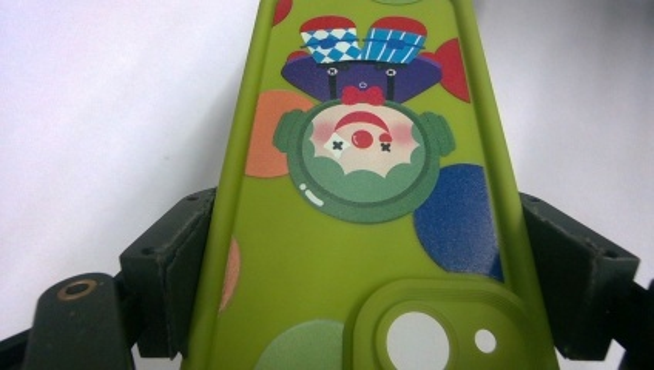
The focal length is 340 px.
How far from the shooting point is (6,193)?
156mm

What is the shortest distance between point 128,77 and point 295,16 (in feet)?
0.42

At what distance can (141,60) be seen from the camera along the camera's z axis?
7.49 inches

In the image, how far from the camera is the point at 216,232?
0.07 metres

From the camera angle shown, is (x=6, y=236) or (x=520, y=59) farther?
(x=520, y=59)

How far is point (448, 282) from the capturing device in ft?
0.21

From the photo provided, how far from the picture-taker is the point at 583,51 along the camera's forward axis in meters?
0.23

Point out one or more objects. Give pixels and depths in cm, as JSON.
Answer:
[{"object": "phone case", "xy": [363, 232], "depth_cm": 7.3}]

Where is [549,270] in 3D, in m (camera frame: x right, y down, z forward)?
(0.045, 0.017, 0.067)

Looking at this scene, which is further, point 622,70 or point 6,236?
point 622,70

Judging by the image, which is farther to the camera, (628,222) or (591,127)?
(591,127)

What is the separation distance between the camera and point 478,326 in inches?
2.45

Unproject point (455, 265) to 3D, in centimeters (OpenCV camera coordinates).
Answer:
(2.7, 1.7, 6.9)

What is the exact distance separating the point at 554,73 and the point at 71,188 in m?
0.29

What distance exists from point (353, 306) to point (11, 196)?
179 millimetres

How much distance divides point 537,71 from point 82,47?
279mm

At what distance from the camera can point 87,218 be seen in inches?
6.12

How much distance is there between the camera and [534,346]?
61 millimetres
